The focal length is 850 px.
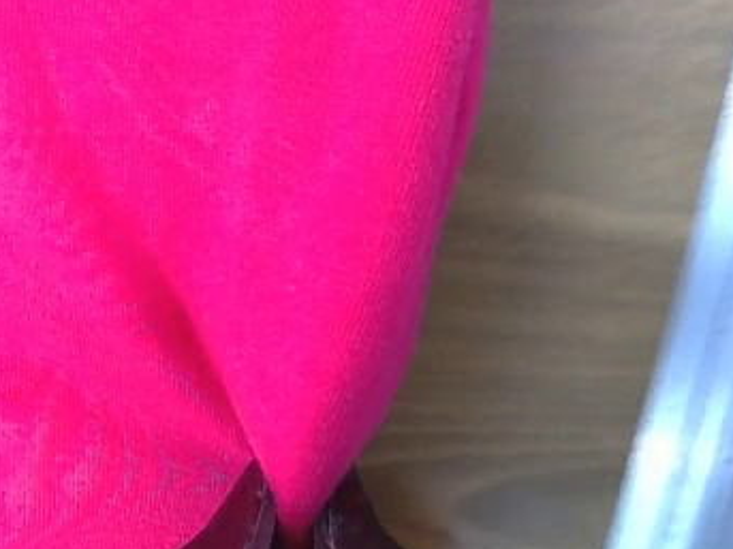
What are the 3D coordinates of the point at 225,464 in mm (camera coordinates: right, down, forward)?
(-25, 33, 144)

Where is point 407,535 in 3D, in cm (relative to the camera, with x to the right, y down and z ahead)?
(0.8, 5.2, 16.3)

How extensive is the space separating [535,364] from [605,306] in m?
0.016

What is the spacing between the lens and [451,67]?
111 mm

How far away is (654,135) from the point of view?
0.471 ft

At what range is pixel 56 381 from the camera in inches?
5.63

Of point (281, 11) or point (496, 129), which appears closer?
point (281, 11)

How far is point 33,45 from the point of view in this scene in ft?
0.423

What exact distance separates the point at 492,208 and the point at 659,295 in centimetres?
3.3

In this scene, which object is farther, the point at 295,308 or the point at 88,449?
the point at 88,449

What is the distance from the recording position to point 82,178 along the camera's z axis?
0.133 meters

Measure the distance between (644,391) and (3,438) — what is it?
0.115 meters

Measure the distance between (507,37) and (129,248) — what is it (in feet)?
0.228

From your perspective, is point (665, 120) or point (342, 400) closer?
point (342, 400)

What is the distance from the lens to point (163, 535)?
0.147 meters

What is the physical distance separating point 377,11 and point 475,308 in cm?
5.8

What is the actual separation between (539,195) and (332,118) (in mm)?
45

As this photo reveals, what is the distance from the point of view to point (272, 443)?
127 millimetres

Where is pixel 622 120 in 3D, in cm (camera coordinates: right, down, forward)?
(4.2, -2.5, 14.3)

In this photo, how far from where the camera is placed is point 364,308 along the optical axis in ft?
0.391

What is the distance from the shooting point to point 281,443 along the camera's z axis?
4.96 inches
